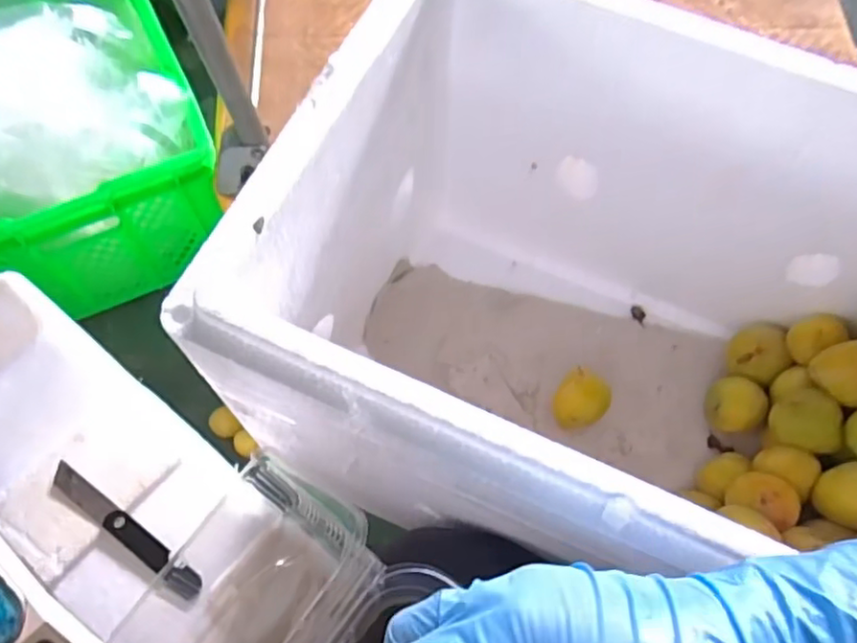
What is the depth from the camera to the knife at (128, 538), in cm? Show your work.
Edge pixels: (56, 472), (198, 593)
Actual size across the line of sight ≈ 14.2 cm
Apparent size = sqrt((198 - 56)^2 + (593 - 472)^2) = 187 px
Focal length ≈ 650 px
Depth = focal length * actual size / apparent size = 650 * 14.2 / 187 = 49.4 cm
